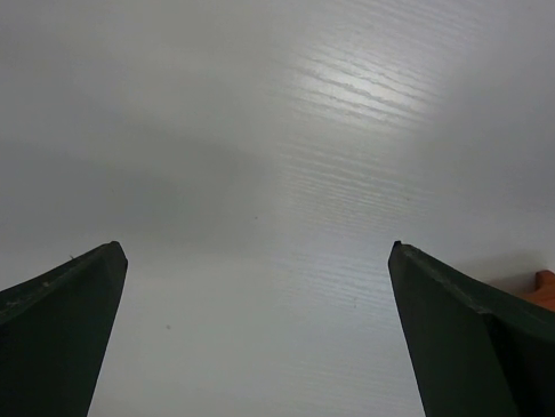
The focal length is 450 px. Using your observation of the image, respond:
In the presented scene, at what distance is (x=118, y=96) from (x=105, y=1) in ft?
0.146

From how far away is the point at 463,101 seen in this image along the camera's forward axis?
0.815 feet

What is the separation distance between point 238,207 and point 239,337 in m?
0.085

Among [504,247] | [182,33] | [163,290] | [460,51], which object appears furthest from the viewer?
[504,247]

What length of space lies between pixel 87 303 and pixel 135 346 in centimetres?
16.7

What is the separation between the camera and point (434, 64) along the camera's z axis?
9.44 inches

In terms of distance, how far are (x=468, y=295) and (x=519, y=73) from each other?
202 mm

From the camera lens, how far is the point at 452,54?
239mm

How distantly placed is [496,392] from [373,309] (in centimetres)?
21.1

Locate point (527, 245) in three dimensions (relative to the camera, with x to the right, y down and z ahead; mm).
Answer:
(160, 23, 286)

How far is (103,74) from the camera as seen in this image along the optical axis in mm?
220

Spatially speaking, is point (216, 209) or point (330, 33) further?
point (216, 209)

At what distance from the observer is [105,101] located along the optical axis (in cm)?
22.4

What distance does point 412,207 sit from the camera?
0.266 meters

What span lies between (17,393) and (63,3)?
0.608ft

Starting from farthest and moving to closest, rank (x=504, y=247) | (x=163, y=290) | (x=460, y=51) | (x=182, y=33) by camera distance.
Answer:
(x=504, y=247)
(x=163, y=290)
(x=460, y=51)
(x=182, y=33)

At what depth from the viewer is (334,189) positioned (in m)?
0.256

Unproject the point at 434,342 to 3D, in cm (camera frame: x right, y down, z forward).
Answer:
(3.8, 3.2, 10.9)

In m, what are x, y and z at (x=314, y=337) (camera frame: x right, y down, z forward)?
(0.024, 0.082, 0.287)

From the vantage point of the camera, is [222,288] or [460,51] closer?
[460,51]

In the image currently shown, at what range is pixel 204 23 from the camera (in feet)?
0.715

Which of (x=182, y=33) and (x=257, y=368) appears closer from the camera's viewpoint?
(x=182, y=33)

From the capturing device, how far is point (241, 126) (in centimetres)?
23.7
